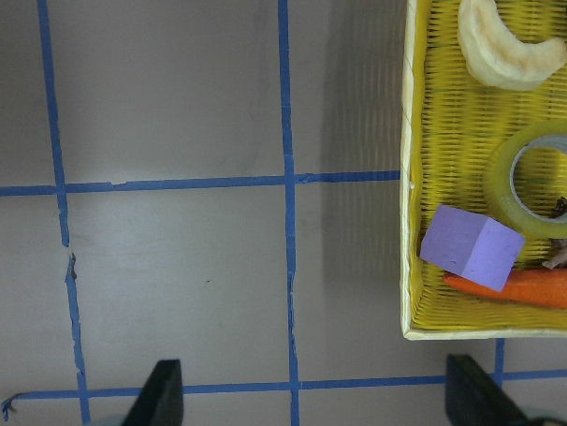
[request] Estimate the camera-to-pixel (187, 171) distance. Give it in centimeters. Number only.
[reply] 46.5
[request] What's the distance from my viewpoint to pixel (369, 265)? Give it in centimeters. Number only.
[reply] 48.6
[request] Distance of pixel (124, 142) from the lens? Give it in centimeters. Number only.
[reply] 45.8
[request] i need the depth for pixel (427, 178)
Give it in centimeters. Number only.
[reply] 46.1
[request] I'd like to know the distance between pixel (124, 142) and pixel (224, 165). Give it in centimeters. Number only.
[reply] 10.7
